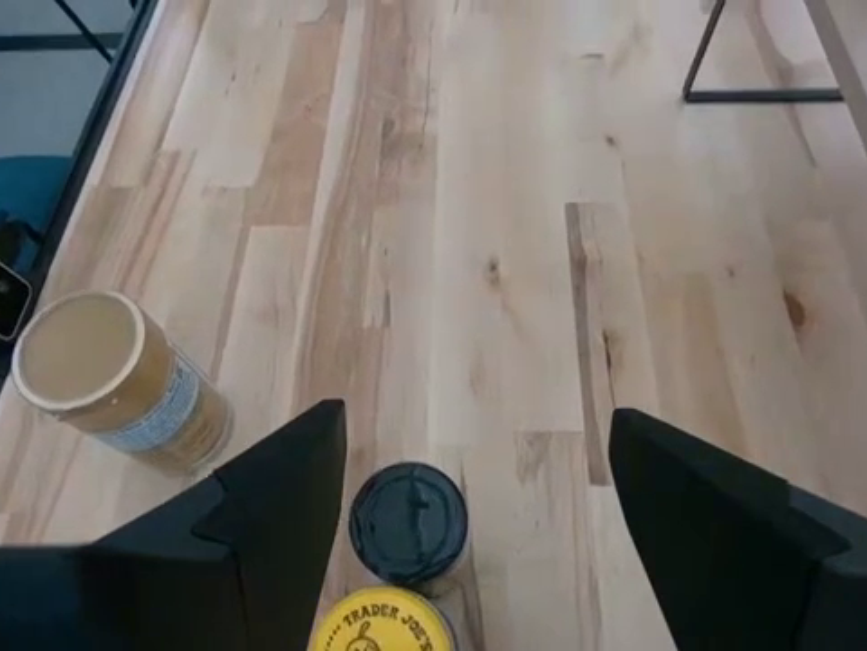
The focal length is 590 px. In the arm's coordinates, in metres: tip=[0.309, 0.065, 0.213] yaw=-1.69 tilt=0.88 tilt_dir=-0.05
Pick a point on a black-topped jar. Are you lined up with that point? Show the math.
Black-topped jar: pixel (410, 512)
Spot straight below the gripper: (486, 577)
Gap right in the image ~ -0.026 m
Gap up in the image ~ 0.010 m
Image right, in the arm's axes = (cos(yaw), sin(yaw)) = (cos(-1.69), sin(-1.69)) = (-0.119, -0.993)
Image up, in the arm's axes = (-sin(yaw), cos(yaw)) = (0.993, -0.119)
Move = gap right * image right + gap up * image up = -0.026 * (-0.119, -0.993) + 0.010 * (0.993, -0.119) = (0.013, 0.025) m
Target = tip + move = (0.309, 0.065) + (0.013, 0.025) = (0.322, 0.090) m
Length of the move = sqrt(0.013**2 + 0.025**2) = 0.028 m
Lined up (within 0.02 m)? 0.028 >= 0.02, so no
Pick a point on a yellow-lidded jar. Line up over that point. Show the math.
Yellow-lidded jar: pixel (382, 621)
Spot straight below the gripper: (486, 577)
Gap right in the image ~ -0.036 m
Gap up in the image ~ -0.026 m
Image right, in the arm's axes = (cos(yaw), sin(yaw)) = (cos(-1.69), sin(-1.69)) = (-0.119, -0.993)
Image up, in the arm's axes = (-sin(yaw), cos(yaw)) = (0.993, -0.119)
Move = gap right * image right + gap up * image up = -0.036 * (-0.119, -0.993) + (-0.026) * (0.993, -0.119) = (-0.022, 0.039) m
Target = tip + move = (0.309, 0.065) + (-0.022, 0.039) = (0.287, 0.104) m
Length of the move = sqrt((-0.022)**2 + 0.039**2) = 0.045 m
Lined up already (within 0.02 m)? 0.045 >= 0.02, so no
